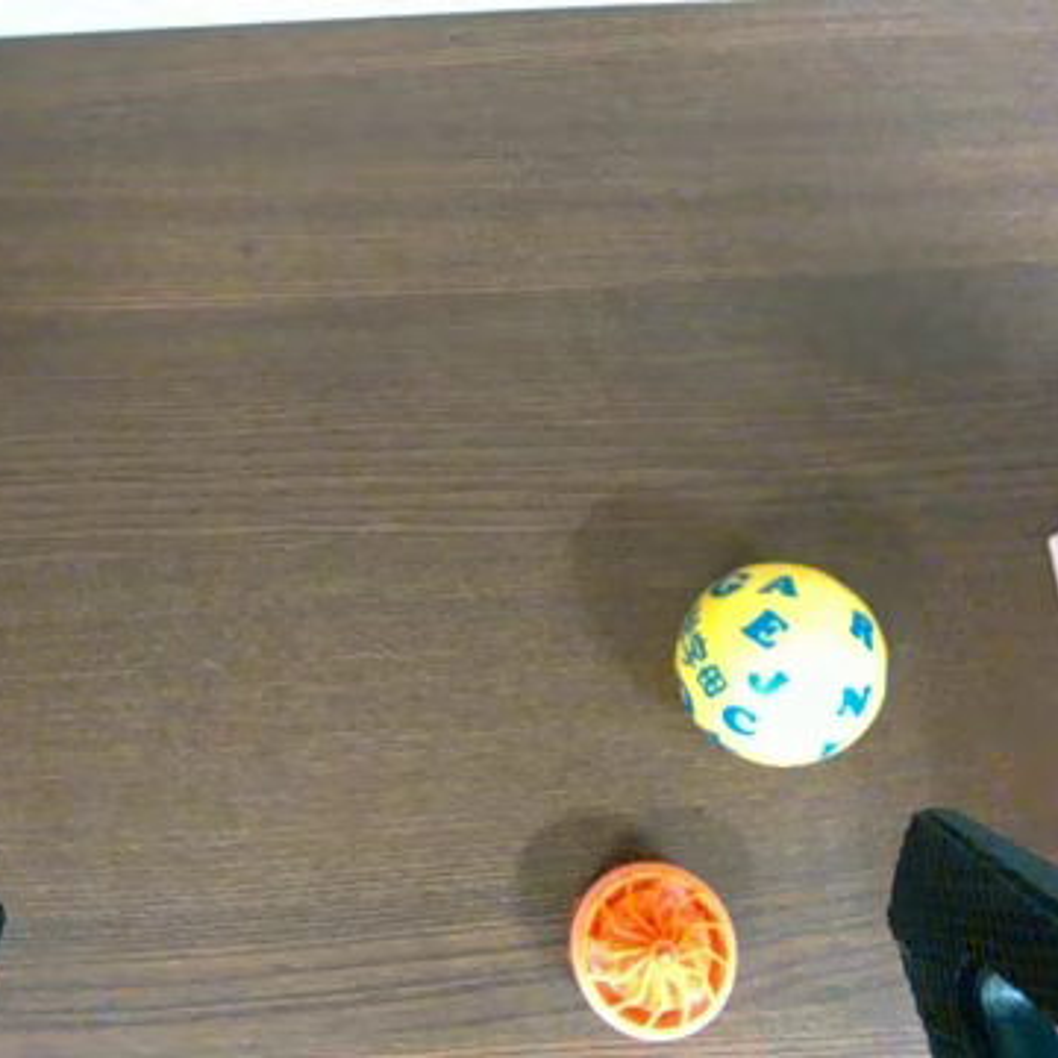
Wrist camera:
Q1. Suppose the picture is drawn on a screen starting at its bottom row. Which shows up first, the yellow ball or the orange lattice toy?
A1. The orange lattice toy

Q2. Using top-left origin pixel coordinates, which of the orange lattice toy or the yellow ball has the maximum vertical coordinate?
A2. The orange lattice toy

